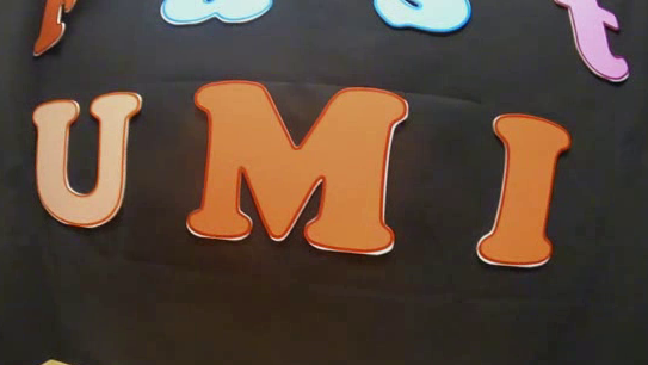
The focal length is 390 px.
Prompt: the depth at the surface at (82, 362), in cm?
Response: Looks like 63.7 cm.

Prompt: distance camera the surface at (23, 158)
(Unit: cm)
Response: Roughly 66.2 cm from the viewpoint.

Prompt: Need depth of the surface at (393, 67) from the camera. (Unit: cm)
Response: The surface at (393, 67) sits about 67.2 cm away.

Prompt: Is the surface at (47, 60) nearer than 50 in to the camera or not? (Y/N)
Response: Y

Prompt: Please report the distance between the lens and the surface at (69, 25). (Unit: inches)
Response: Looks like 27.5 in.

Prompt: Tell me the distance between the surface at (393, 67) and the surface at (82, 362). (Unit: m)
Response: Approximately 0.953 m.

